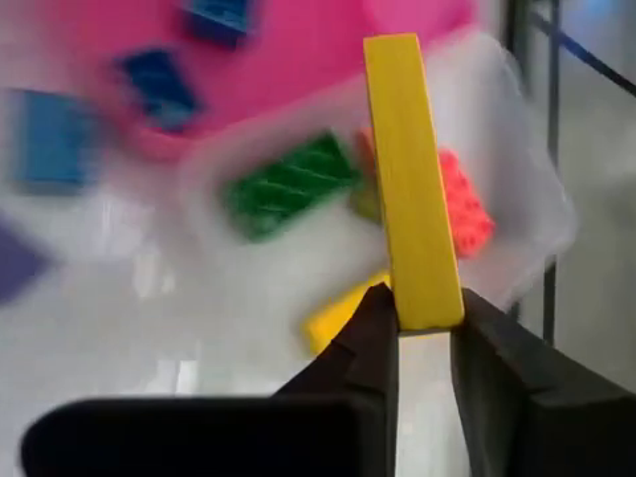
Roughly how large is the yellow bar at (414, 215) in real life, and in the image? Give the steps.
Actual size ≈ 6.8 cm
Edge pixels: (387, 36), (432, 327)
Apparent size = √((432 − 387)² + (327 − 36)²) = 294 px
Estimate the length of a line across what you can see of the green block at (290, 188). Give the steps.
Actual size ≈ 2.6 cm
Edge pixels: (275, 164), (304, 211)
Apparent size = √((304 − 275)² + (211 − 164)²) = 55 px
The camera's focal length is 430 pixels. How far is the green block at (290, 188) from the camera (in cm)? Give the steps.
Depth = focal length × actual size ÷ apparent size = 430 × 2.6 ÷ 55 = 20.3 cm
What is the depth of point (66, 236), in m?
0.177
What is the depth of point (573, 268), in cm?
185.8
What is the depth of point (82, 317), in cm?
17.8
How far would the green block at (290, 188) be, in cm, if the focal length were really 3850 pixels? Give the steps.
Depth = focal length × actual size ÷ apparent size = 3850 × 2.6 ÷ 55 = 182.0 cm
